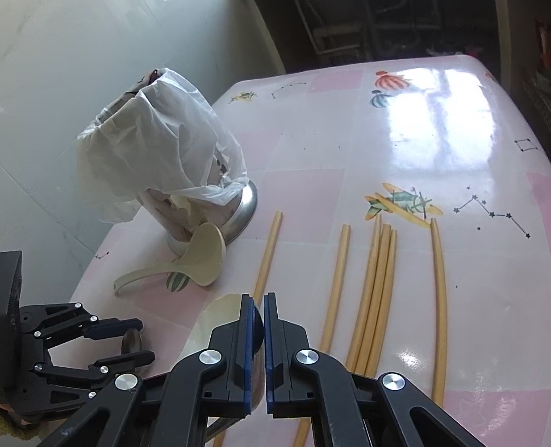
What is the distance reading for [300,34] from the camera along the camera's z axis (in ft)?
4.116

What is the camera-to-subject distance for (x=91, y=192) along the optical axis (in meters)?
0.202

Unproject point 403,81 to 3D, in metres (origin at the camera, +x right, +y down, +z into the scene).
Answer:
(0.207, -0.230, 0.364)

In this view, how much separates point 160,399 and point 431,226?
0.218 meters

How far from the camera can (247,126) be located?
1.388 feet

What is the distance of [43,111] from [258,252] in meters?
0.594

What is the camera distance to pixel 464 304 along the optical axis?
15.2 centimetres

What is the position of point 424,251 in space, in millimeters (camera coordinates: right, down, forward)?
(116, 20, 190)

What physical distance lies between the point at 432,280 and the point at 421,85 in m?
0.323

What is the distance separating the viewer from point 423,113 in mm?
294

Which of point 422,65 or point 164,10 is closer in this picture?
point 422,65

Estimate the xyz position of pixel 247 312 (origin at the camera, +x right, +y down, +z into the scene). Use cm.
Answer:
(-1.0, 3.4, 10.0)

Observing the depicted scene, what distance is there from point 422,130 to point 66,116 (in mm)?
692

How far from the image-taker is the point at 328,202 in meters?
0.258

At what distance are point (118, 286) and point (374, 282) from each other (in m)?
0.276

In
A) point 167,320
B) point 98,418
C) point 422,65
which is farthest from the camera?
point 422,65

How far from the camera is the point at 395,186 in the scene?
0.240 m

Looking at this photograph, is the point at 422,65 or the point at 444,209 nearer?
the point at 444,209

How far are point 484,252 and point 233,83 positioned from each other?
40.13 inches

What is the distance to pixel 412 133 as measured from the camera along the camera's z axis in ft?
0.914

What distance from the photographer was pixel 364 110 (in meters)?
0.341

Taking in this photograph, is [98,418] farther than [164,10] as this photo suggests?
No

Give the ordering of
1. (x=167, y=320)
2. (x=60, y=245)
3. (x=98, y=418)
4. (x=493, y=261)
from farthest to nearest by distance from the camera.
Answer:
(x=60, y=245), (x=167, y=320), (x=493, y=261), (x=98, y=418)
